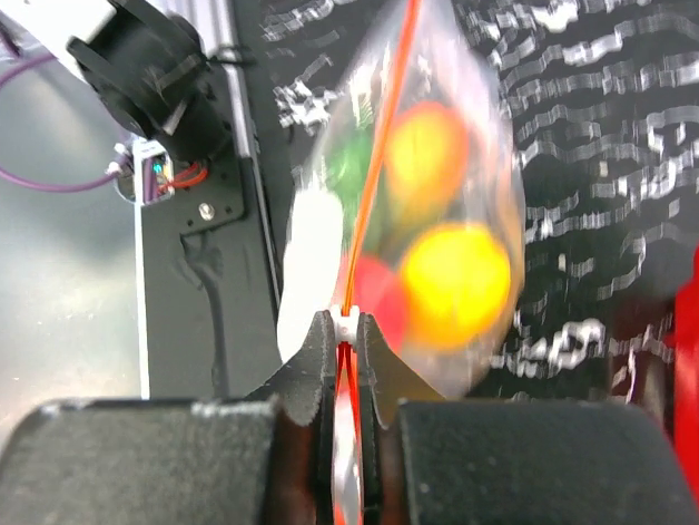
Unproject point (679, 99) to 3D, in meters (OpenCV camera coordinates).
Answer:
(0.279, -0.137, 0.363)

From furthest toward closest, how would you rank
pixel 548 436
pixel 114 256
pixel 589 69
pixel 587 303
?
pixel 114 256
pixel 589 69
pixel 587 303
pixel 548 436

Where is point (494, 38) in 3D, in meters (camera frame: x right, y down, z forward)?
(0.143, -0.220, 0.426)

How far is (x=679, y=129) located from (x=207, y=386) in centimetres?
44.4

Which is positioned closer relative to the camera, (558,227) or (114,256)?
(558,227)

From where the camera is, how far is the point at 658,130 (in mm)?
358

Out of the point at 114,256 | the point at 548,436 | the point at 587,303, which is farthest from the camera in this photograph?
the point at 114,256

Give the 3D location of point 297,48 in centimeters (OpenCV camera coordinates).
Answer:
(-5.7, -23.4, 47.7)

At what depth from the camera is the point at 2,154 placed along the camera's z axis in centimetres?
51.8

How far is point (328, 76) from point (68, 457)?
0.470 meters

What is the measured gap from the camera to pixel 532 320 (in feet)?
1.073

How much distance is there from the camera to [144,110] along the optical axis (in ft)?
1.068

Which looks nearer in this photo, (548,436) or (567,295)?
(548,436)

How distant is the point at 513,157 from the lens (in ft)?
1.237

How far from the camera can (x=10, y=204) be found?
487mm

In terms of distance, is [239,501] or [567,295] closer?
[239,501]

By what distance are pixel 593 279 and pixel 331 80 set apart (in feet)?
1.022

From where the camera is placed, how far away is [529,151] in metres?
0.376

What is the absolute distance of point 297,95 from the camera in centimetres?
45.4

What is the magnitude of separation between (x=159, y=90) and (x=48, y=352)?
270 mm

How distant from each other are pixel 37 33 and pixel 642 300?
0.476 meters

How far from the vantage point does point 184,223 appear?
420 mm

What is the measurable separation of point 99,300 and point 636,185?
0.485 metres
